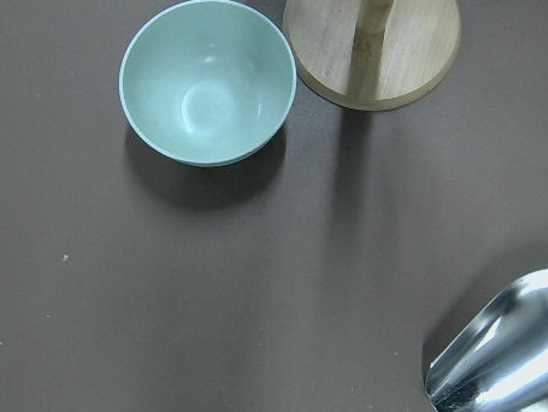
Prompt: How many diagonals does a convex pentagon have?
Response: Five

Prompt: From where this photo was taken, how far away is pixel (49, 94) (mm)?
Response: 480

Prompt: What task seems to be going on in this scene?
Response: It isn't clear, but the camera seems to be looking down at a few items on a dark surface, perhaps before handling one.

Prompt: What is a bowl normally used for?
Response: Holding food or liquids

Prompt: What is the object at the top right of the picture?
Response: A round wooden base with an upright post

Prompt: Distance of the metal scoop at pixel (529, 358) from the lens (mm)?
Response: 414

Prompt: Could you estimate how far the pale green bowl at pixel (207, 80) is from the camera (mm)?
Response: 471

